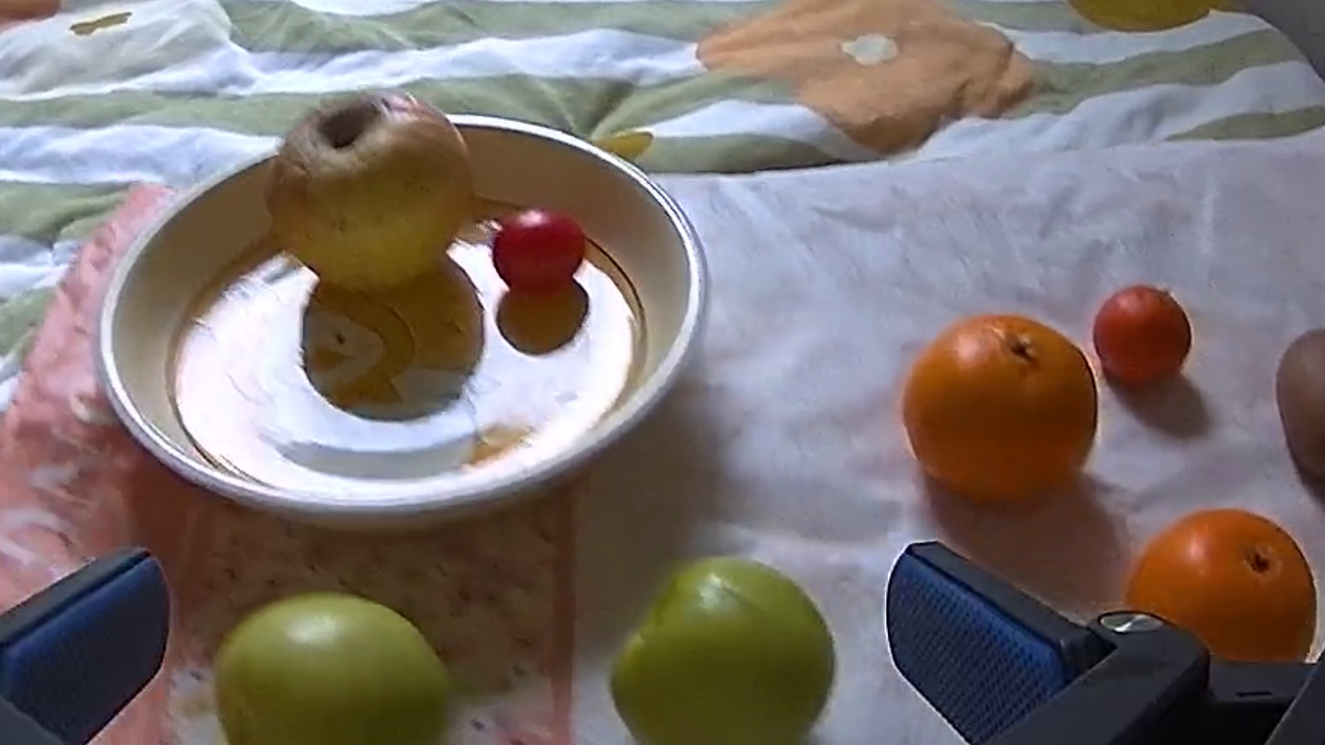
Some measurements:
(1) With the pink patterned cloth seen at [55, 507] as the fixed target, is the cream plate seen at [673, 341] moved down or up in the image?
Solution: down
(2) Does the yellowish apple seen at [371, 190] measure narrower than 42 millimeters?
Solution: no
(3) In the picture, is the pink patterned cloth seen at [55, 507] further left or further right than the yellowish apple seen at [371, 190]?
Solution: left
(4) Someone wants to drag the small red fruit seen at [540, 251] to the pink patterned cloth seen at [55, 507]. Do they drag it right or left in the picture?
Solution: left
